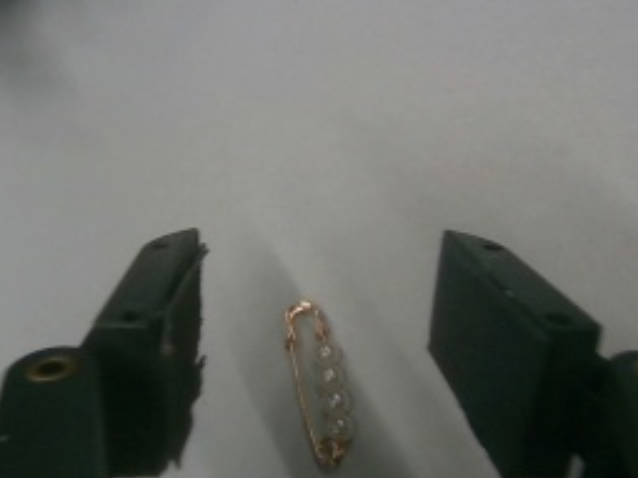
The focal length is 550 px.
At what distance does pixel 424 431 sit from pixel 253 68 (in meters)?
0.131

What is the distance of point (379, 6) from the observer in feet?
0.646

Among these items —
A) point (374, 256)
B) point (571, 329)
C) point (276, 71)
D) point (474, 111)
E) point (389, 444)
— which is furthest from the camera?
point (276, 71)

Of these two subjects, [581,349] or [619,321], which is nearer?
[581,349]

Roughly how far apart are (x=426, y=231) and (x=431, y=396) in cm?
4.3

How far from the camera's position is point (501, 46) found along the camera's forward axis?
0.177m

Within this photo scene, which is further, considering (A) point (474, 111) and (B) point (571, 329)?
(A) point (474, 111)

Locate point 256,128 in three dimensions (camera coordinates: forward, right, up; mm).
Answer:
(174, -20, 35)

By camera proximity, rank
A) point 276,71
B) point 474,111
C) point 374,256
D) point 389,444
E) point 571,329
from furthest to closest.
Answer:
point 276,71 > point 474,111 > point 374,256 > point 389,444 > point 571,329

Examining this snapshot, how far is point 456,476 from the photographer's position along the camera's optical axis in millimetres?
114

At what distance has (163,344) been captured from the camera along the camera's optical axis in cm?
7.1

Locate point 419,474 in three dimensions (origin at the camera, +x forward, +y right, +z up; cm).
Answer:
(11.5, 2.1, -4.9)

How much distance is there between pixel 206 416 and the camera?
5.01 inches

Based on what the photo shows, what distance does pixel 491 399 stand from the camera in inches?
3.22

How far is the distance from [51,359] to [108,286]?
0.289 ft

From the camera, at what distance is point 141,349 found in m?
0.069

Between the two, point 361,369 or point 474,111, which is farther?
point 474,111

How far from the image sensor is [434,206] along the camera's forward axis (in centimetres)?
15.0

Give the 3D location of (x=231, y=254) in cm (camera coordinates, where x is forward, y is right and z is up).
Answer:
(15.1, -2.5, -0.4)

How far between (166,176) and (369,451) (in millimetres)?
102

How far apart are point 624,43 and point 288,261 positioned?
11.9 centimetres

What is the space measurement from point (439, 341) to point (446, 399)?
26 millimetres

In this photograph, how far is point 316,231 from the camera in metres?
0.150
